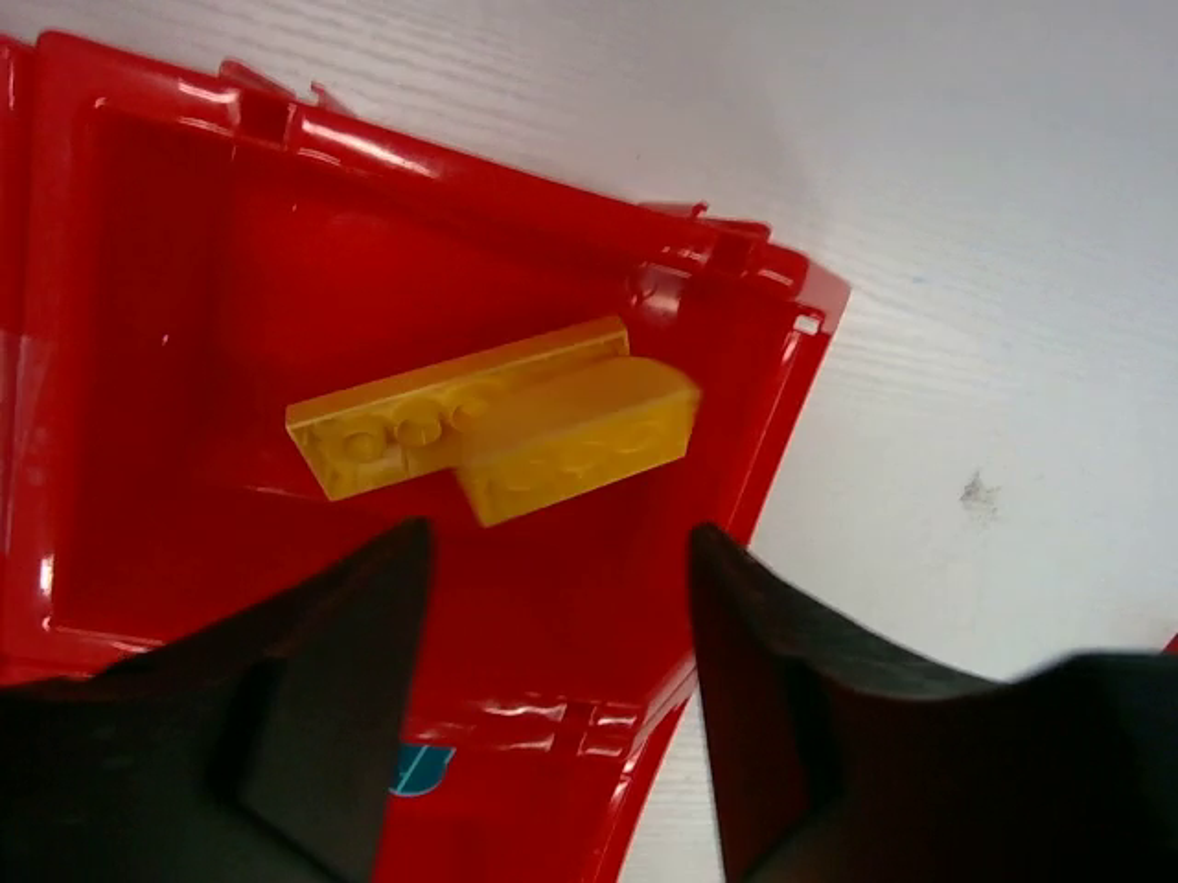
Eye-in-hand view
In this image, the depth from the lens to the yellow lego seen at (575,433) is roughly 0.174 meters.
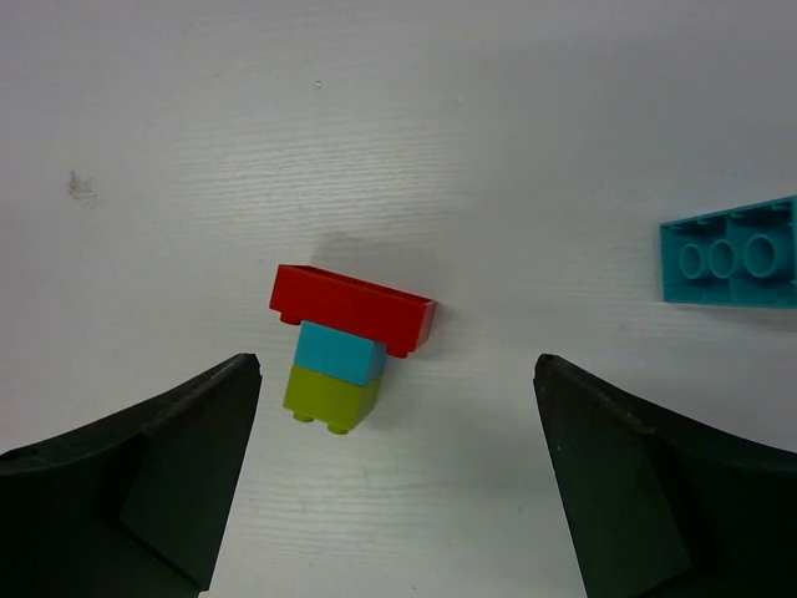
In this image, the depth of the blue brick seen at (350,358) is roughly 0.194 meters.
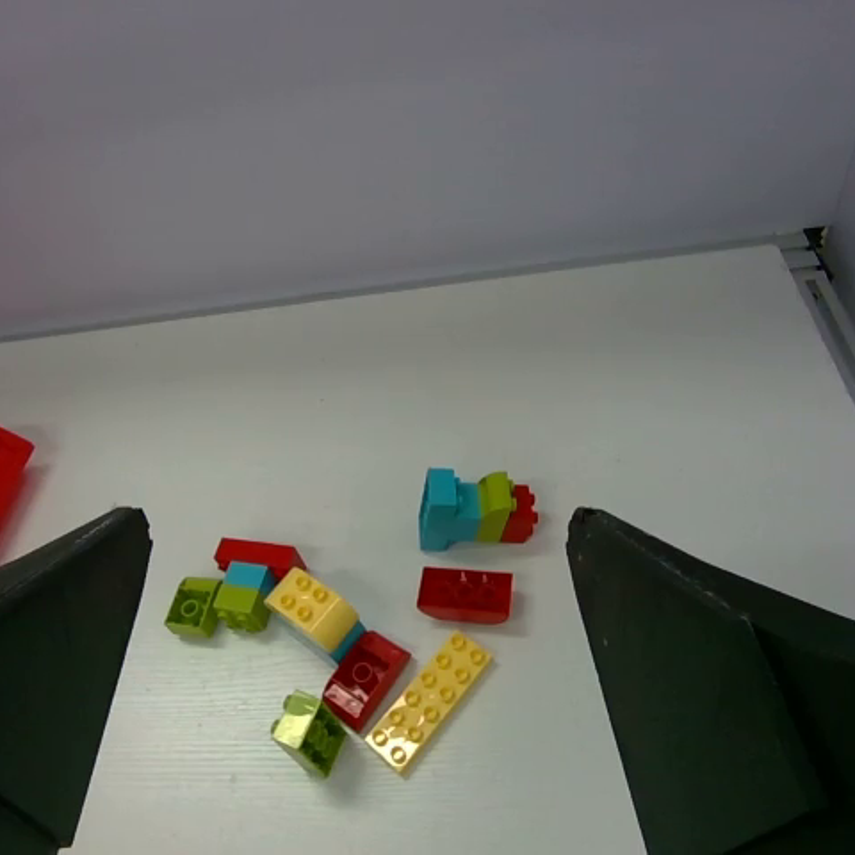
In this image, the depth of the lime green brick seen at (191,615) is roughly 0.520 meters.
